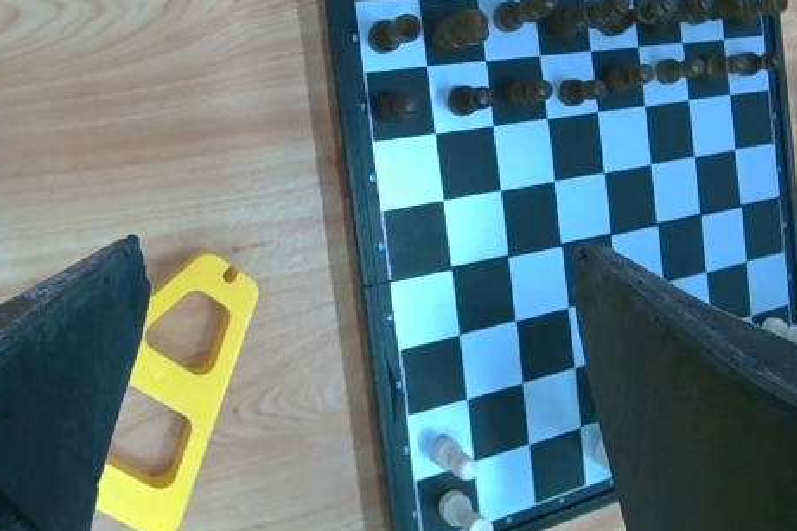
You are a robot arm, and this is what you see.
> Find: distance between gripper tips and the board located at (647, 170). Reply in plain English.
From the fingertips, the distance to the board located at (647, 170) comes to 34.3cm.
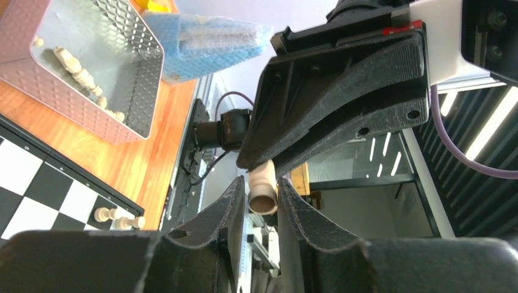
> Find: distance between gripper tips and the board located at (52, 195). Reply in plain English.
From the fingertips, the distance to the board located at (52, 195) comes to 22.9cm.
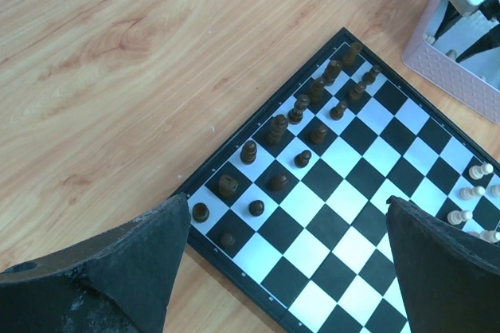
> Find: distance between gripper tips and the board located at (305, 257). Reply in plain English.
From the fingertips, the distance to the board located at (305, 257) comes to 21.4cm.
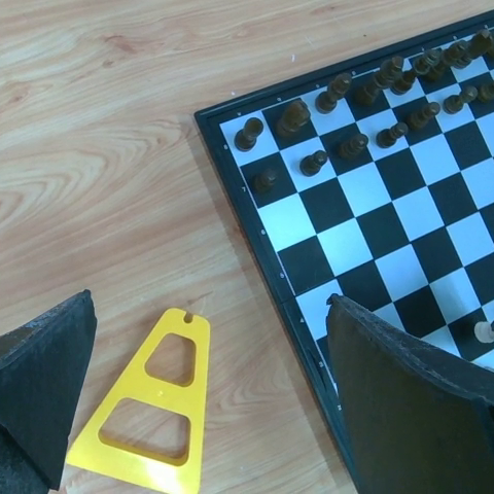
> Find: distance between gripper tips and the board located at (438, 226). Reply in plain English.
From the fingertips, the distance to the board located at (438, 226) comes to 28.4cm.
